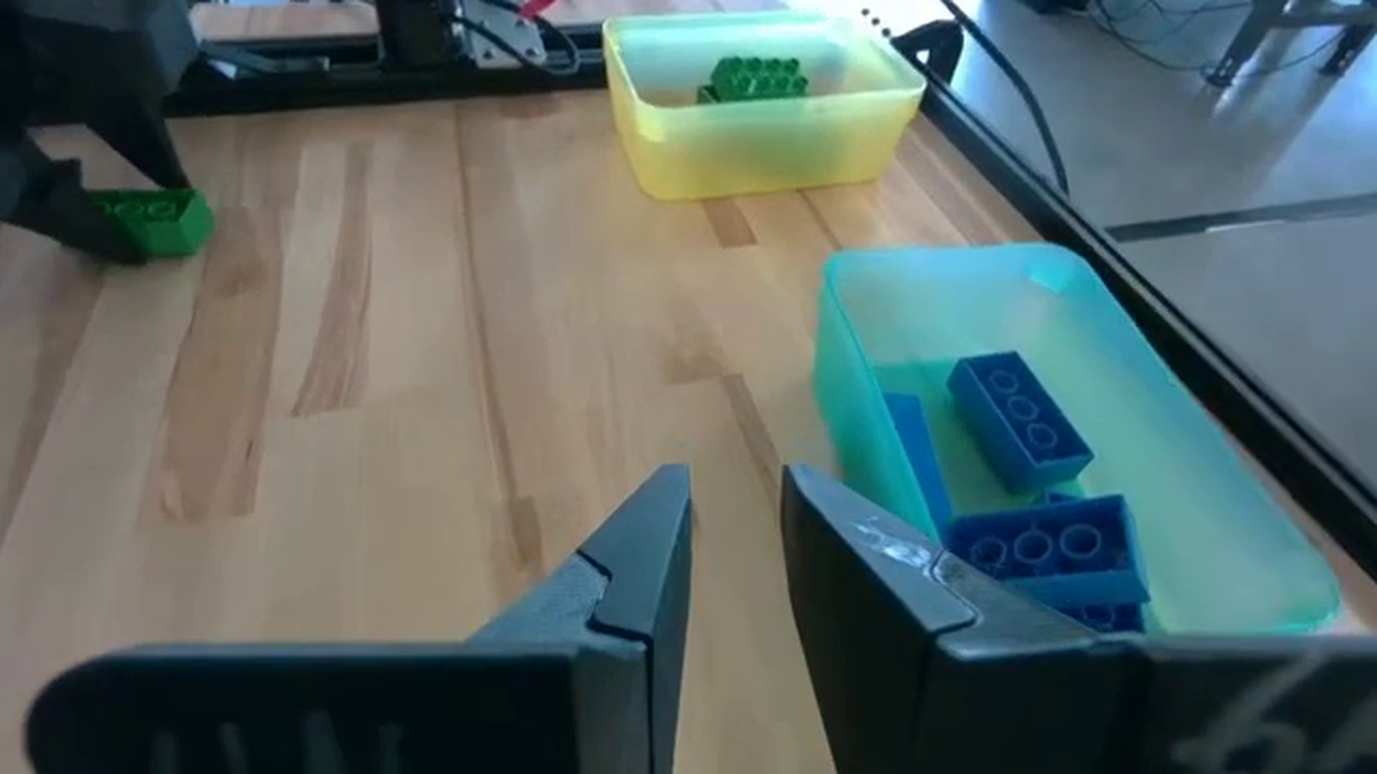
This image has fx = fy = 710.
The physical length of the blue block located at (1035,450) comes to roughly 0.069 meters.
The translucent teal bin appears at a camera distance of 0.336 meters.
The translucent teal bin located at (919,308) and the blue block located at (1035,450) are 0.083 meters apart.
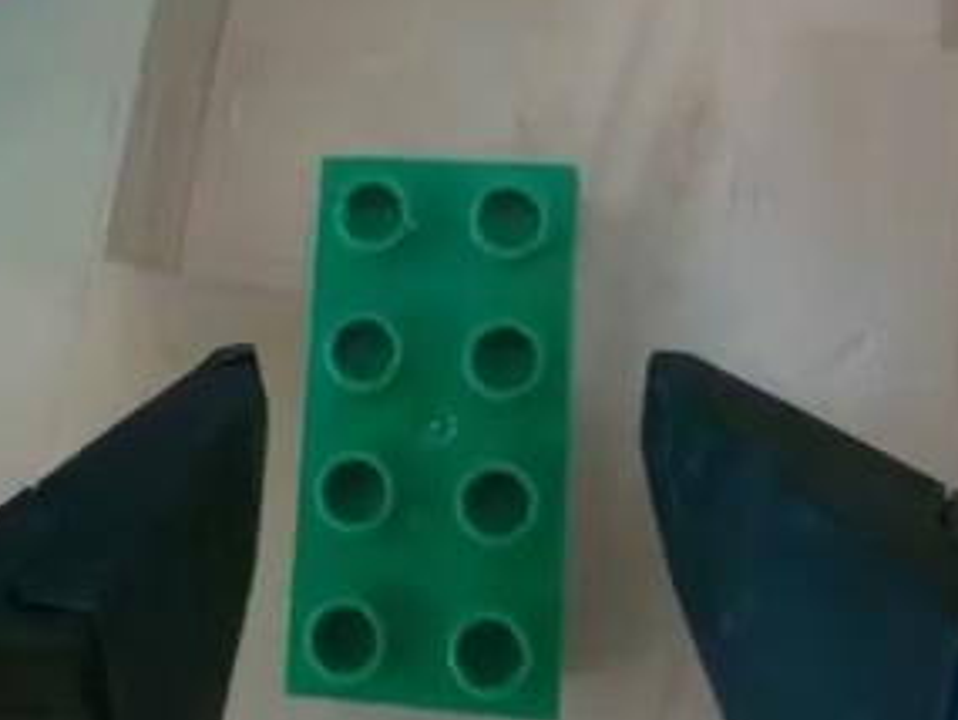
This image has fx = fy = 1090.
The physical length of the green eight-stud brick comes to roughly 0.060 meters.
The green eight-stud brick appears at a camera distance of 0.120 meters.
